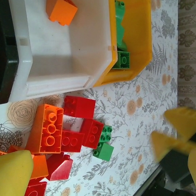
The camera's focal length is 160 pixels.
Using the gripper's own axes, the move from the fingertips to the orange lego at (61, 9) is 66 millimeters to the left, 86 millimeters up and 174 millimeters forward.
